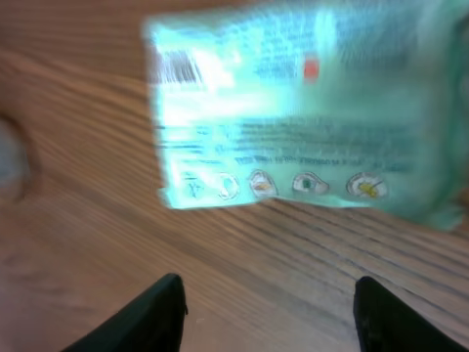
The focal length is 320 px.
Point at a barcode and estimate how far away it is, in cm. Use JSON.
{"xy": [175, 67], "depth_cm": 12.2}
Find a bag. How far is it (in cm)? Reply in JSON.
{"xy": [315, 93], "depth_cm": 10.6}
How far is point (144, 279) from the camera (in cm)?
19.1
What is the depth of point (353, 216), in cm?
12.5
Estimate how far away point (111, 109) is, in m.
0.174
